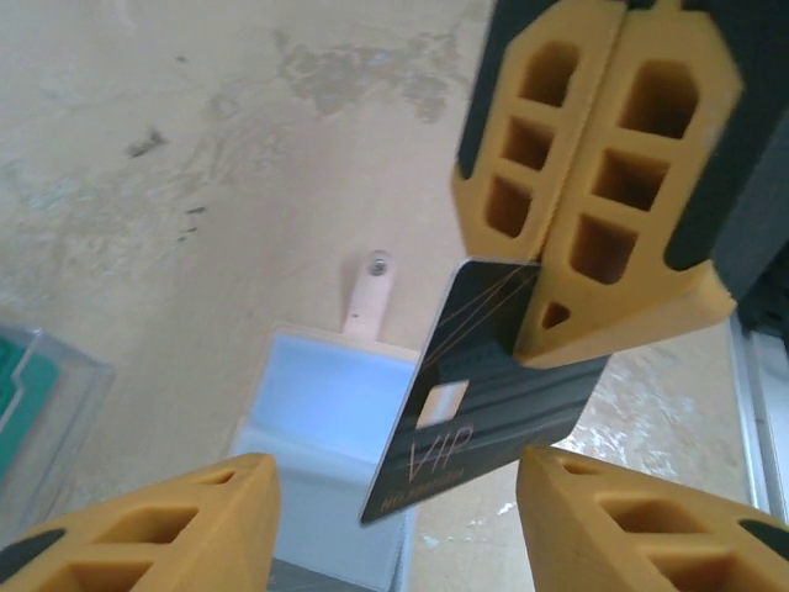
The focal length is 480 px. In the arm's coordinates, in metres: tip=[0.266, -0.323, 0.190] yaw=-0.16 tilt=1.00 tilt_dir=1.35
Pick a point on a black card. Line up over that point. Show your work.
Black card: pixel (493, 395)
Where the gripper would land: (393, 468)
Error right in the picture ≈ 0.020 m
Error up in the picture ≈ 0.013 m
Picture right, in the arm's axes = (cos(yaw), sin(yaw)) = (cos(-0.16), sin(-0.16)) = (0.987, -0.159)
Picture up, in the arm's axes = (-sin(yaw), cos(yaw)) = (0.159, 0.987)
Move = error right * picture right + error up * picture up = 0.020 * (0.987, -0.159) + 0.013 * (0.159, 0.987) = (0.022, 0.010) m
Goal = tip + move = (0.266, -0.323) + (0.022, 0.010) = (0.288, -0.313) m
Length of the move = sqrt(0.022^2 + 0.010^2) = 0.024 m
Lined up already (within 0.02 m)? 0.024 >= 0.02, so no
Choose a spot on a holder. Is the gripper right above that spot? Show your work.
Holder: pixel (314, 389)
Where the gripper would land: (393, 468)
Error right in the picture ≈ -0.028 m
Error up in the picture ≈ 0.074 m
Picture right, in the arm's axes = (cos(yaw), sin(yaw)) = (cos(-0.16), sin(-0.16)) = (0.987, -0.159)
Picture up, in the arm's axes = (-sin(yaw), cos(yaw)) = (0.159, 0.987)
Move = error right * picture right + error up * picture up = -0.028 * (0.987, -0.159) + 0.074 * (0.159, 0.987) = (-0.016, 0.077) m
Goal = tip + move = (0.266, -0.323) + (-0.016, 0.077) = (0.250, -0.246) m
Length of the move = sqrt((-0.016)^2 + 0.077^2) = 0.079 m
Lined up (within 0.02 m)? 0.079 >= 0.02, so no
